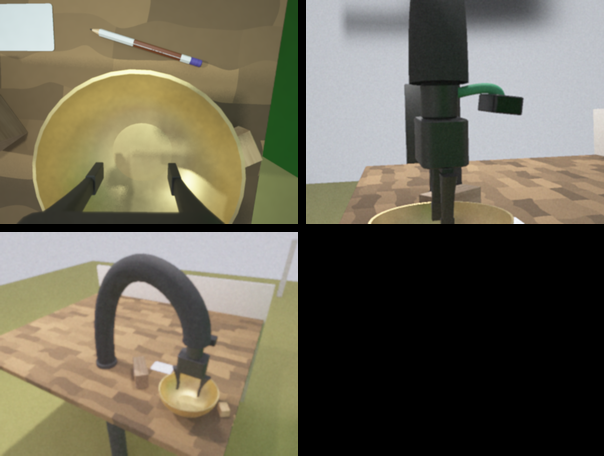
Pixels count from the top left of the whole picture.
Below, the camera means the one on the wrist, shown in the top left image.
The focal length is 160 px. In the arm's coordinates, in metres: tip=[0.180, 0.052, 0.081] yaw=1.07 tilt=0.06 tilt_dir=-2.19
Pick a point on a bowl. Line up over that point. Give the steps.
Bowl: at (140, 145)
Going straight down, the gripper lands at: (140, 151)
Gap right in the image: about -0.002 m
Gap up in the image: about 0.007 m
Image right, in the arm's axes = (cos(yaw), sin(yaw)) = (cos(1.07), sin(1.07)) = (0.480, 0.877)
Image up, in the arm's axes = (-sin(yaw), cos(yaw)) = (-0.877, 0.480)
Move = gap right * image right + gap up * image up = -0.002 * (0.480, 0.877) + 0.007 * (-0.877, 0.480) = (-0.007, 0.002) m
Target = tip + move = (0.180, 0.052) + (-0.007, 0.002) = (0.173, 0.054) m
Length of the move = sqrt((-0.007)^2 + 0.002^2) = 0.007 m
Lined up before moving (within 0.02 m)? 0.007 < 0.02, so yes
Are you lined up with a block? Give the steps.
Block: at (248, 146)
Going straight down, the gripper lands at: (140, 151)
Gap right in the image: about 0.118 m
Gap up in the image: about 0.018 m
Image right, in the arm's axes = (cos(yaw), sin(yaw)) = (cos(1.07), sin(1.07)) = (0.480, 0.877)
Image up, in the arm's axes = (-sin(yaw), cos(yaw)) = (-0.877, 0.480)
Move = gap right * image right + gap up * image up = 0.118 * (0.480, 0.877) + 0.018 * (-0.877, 0.480) = (0.041, 0.112) m
Target = tip + move = (0.180, 0.052) + (0.041, 0.112) = (0.221, 0.164) m
Length of the move = sqrt(0.041^2 + 0.112^2) = 0.119 m
Lined up (within 0.02 m)? 0.119 >= 0.02, so no
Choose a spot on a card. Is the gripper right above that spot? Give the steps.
Card: at (26, 27)
Going straight down, the gripper lands at: (140, 151)
Gap right in the image: about -0.141 m
Gap up in the image: about 0.151 m
Image right, in the arm's axes = (cos(yaw), sin(yaw)) = (cos(1.07), sin(1.07)) = (0.480, 0.877)
Image up, in the arm's axes = (-sin(yaw), cos(yaw)) = (-0.877, 0.480)
Move = gap right * image right + gap up * image up = -0.141 * (0.480, 0.877) + 0.151 * (-0.877, 0.480) = (-0.200, -0.051) m
Target = tip + move = (0.180, 0.052) + (-0.200, -0.051) = (-0.020, 0.001) m
Length of the move = sqrt((-0.200)^2 + (-0.051)^2) = 0.206 m
Lined up (within 0.02 m)? 0.206 >= 0.02, so no
